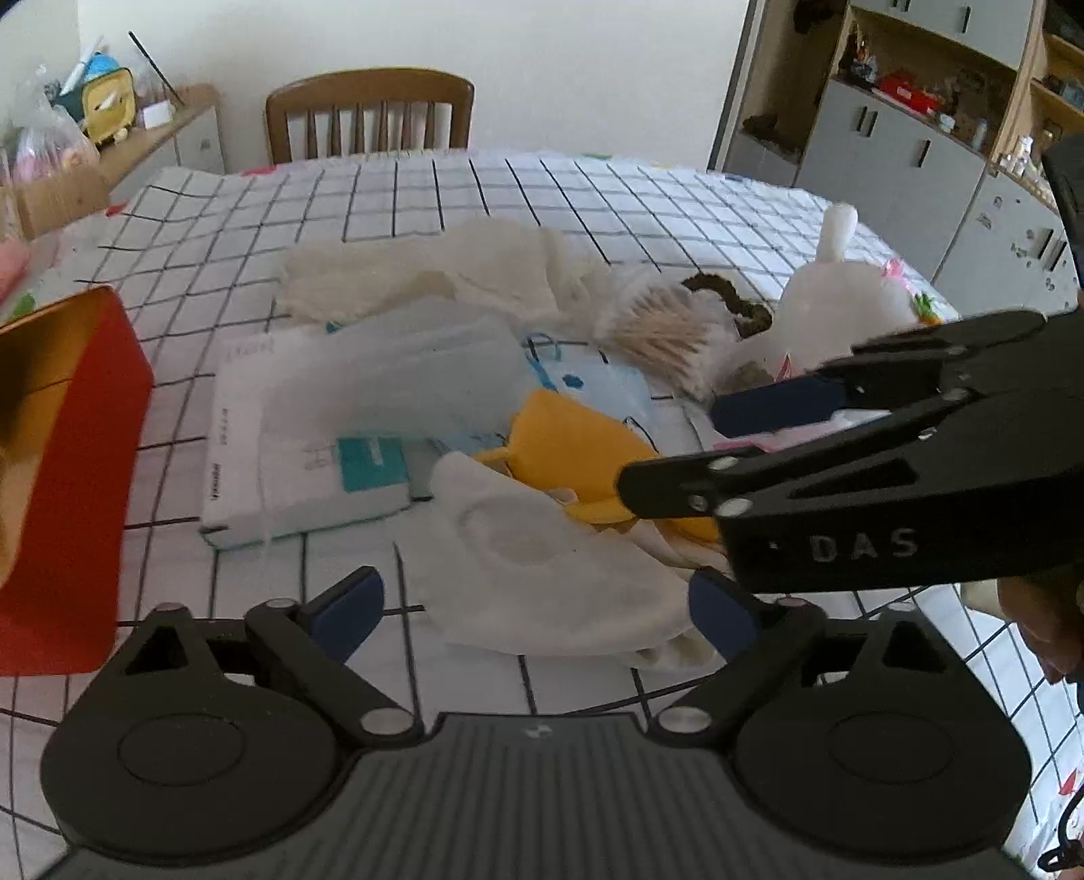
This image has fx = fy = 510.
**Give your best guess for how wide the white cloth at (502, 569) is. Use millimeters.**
around 50 millimeters

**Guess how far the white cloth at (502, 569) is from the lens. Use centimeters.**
around 17.1 centimeters

